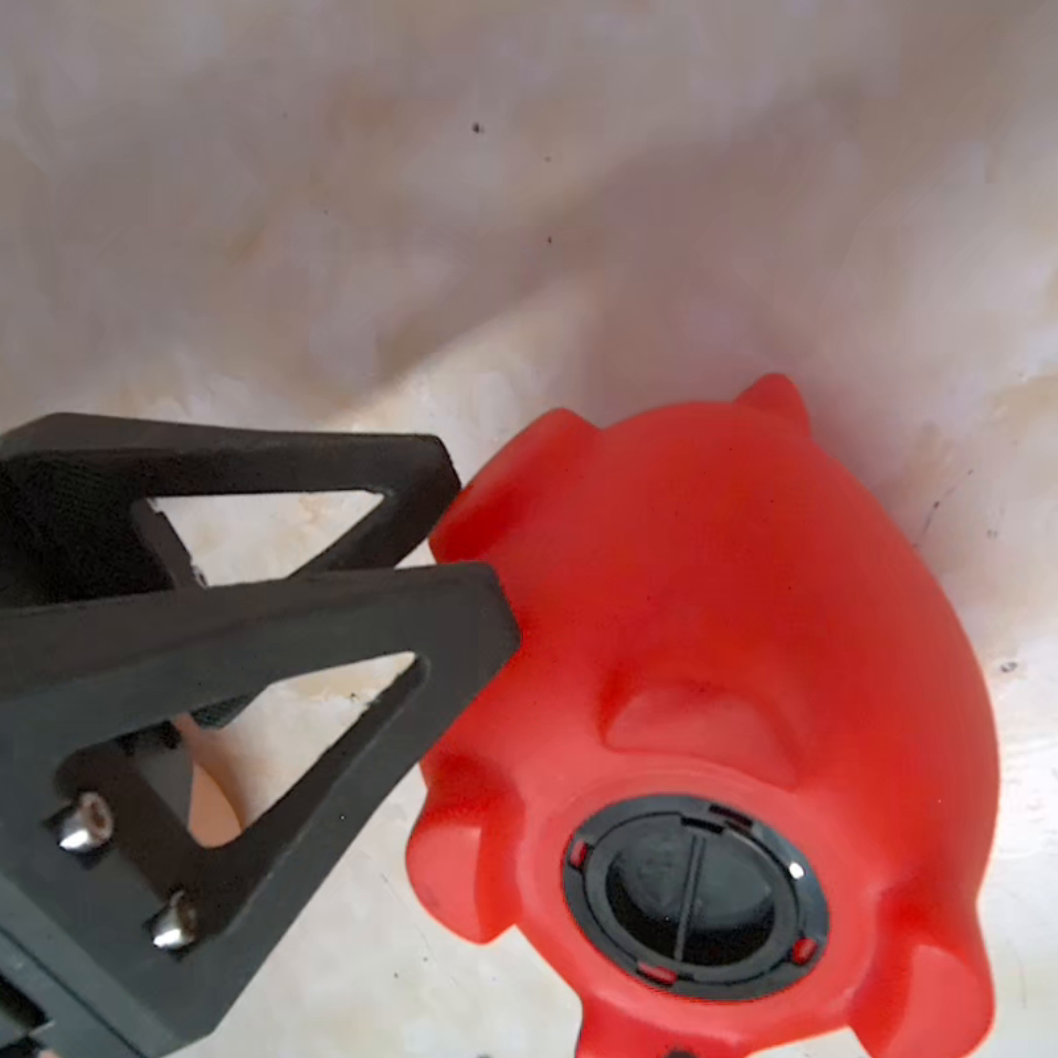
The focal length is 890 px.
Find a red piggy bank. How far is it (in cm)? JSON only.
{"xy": [715, 789], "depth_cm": 13.4}
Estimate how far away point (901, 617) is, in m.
0.144
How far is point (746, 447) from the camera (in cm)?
15.2
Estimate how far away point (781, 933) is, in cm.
14.6
